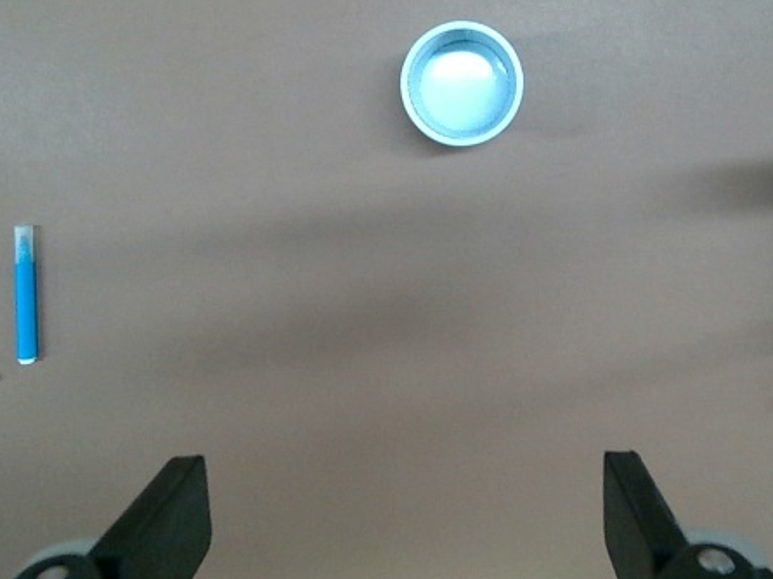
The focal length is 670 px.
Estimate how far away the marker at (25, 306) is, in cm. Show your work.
True span ~ 12.9 cm
Edges: (24, 226), (27, 362)
Apparent span = sqrt((27 - 24)**2 + (362 - 226)**2) = 136 px
Depth = focal length * true span / apparent span = 670 * 12.9 / 136 = 63.6 cm
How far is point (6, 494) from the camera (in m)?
0.66
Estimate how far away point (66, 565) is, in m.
0.11
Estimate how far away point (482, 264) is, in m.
0.61
